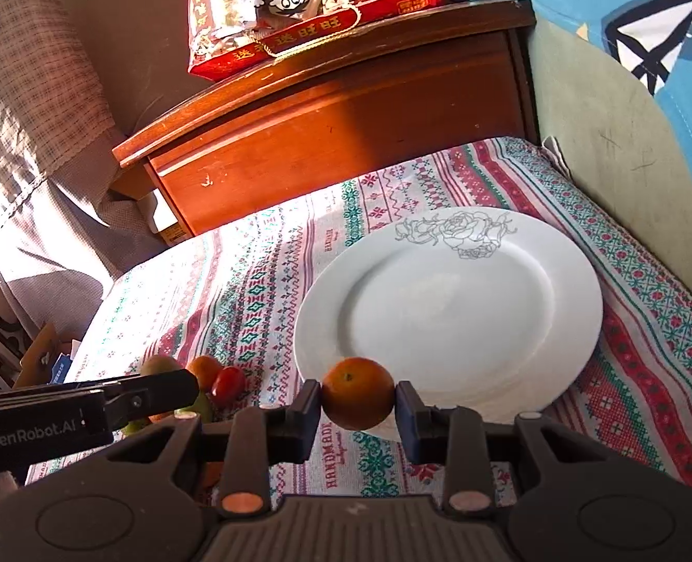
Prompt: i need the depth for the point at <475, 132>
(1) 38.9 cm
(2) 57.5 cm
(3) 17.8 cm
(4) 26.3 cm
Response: 1

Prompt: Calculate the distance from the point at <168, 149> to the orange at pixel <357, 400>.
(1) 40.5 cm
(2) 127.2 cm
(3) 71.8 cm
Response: 1

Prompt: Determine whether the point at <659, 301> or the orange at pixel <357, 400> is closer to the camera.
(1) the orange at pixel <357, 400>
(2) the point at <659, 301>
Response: 1

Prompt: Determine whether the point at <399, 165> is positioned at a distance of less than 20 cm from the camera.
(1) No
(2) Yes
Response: 1

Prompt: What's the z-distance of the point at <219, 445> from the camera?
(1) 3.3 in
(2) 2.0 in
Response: 1

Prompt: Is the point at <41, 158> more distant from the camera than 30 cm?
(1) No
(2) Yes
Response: 2

